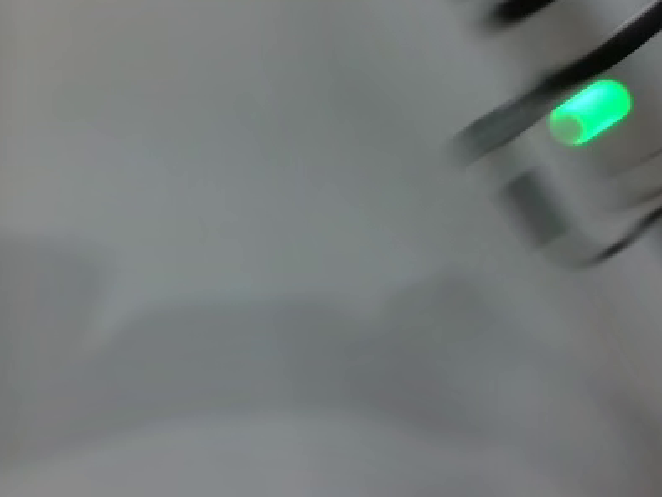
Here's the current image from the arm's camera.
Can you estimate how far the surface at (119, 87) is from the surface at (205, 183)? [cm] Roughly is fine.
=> 9 cm
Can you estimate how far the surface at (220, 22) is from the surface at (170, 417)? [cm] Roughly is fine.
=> 28 cm
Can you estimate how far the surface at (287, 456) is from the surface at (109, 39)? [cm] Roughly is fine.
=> 29 cm
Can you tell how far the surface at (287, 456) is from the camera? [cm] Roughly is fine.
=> 44 cm
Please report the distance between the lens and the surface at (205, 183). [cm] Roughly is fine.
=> 54 cm
